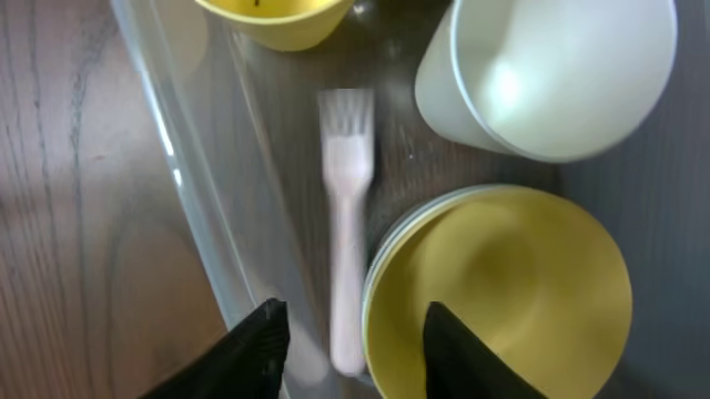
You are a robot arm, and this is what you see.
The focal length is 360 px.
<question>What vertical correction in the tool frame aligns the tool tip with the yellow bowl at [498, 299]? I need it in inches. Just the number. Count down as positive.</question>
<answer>2.6</answer>
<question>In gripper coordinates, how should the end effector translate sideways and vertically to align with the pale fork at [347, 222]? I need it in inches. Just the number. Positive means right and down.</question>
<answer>[-0.1, 1.0]</answer>
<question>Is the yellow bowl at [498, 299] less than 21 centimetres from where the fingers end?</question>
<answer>yes</answer>
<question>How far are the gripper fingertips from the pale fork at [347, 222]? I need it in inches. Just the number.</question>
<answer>4.4</answer>
